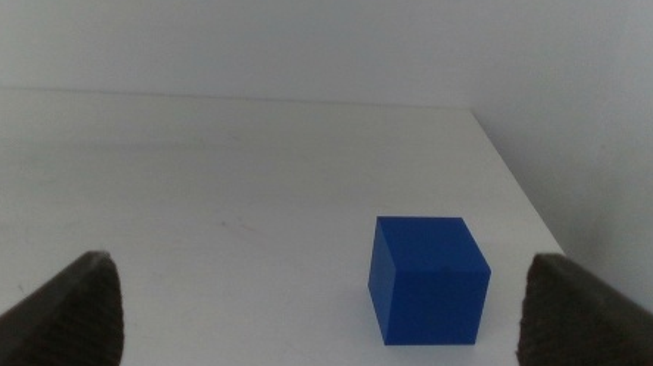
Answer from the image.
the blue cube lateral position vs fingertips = 63 mm right
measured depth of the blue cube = 335 mm
